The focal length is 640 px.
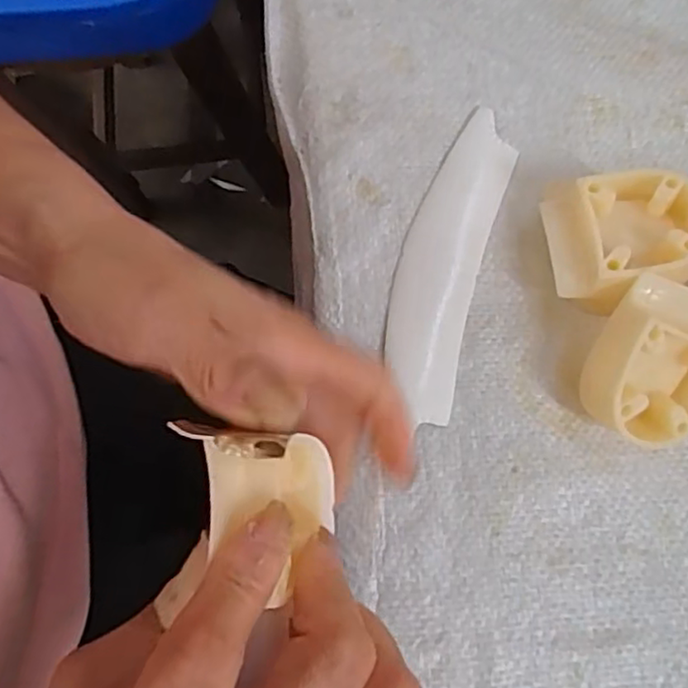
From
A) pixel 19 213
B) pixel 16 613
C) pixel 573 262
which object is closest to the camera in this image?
pixel 19 213

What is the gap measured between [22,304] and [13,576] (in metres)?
0.121

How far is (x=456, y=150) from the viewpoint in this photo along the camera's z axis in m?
0.282

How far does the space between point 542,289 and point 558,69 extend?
108 mm

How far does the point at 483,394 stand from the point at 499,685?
107 mm

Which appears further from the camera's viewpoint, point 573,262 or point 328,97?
point 328,97

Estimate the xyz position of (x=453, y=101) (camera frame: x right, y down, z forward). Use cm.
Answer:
(5.2, -11.4, 28.6)

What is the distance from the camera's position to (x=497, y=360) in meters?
0.264

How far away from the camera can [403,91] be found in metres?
0.288

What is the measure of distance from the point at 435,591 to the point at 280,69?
0.816 ft

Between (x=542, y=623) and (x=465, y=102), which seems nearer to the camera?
(x=542, y=623)

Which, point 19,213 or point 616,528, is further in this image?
point 616,528

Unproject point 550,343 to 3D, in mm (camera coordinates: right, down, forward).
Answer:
(90, -1, 265)

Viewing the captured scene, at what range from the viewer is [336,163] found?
28.5cm

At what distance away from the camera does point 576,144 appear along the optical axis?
0.281 m

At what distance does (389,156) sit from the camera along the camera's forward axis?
28.4 cm

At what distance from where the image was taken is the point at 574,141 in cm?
28.1

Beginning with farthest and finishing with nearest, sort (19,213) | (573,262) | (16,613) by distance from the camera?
1. (16,613)
2. (573,262)
3. (19,213)

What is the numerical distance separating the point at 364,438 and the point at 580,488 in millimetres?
90

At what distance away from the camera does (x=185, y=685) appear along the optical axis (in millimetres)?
147

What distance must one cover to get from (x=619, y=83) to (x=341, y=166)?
0.453 ft

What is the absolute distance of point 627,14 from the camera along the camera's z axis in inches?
11.55

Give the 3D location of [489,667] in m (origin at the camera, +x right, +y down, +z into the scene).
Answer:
(0.056, 0.120, 0.242)
